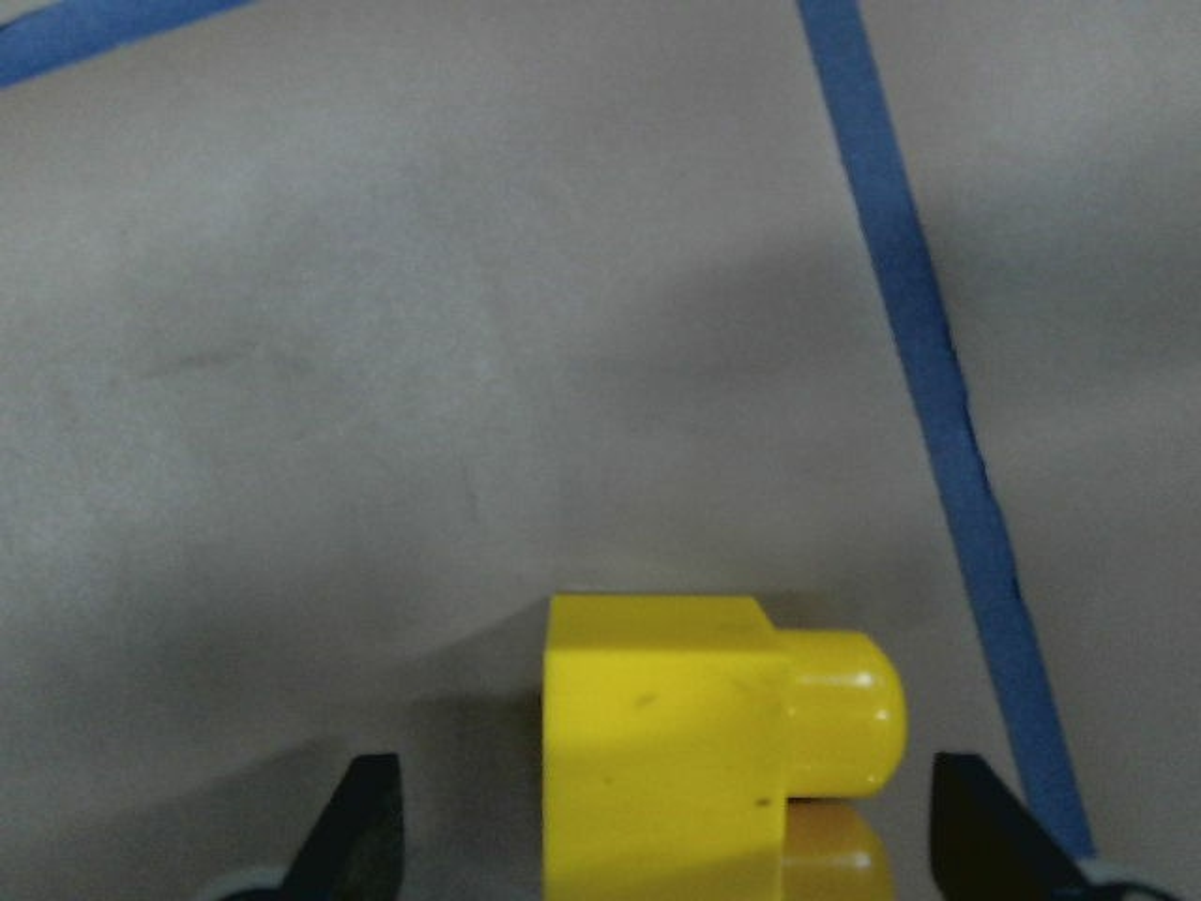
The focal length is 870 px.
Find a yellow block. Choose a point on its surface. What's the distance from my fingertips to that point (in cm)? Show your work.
Where the fingertips would meet: at (672, 766), depth ≈ 16.0 cm
Yellow block: at (687, 753), depth ≈ 13.2 cm
Ahead = object depth - fingertip depth = 13.2 - 16.0 = -2.8 cm
Right of the fingertips ≈ 0.0 cm
Down from the fingertips ≈ -1.2 cm
Total distance = sqrt(ahead^2 + right^2 + down^2) = sqrt((-2.8)^2 + 0.0^2 + (-1.2)^2) = 3.0 cm
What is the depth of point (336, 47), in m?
0.151
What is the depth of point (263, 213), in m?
0.154
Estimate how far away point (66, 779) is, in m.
0.166
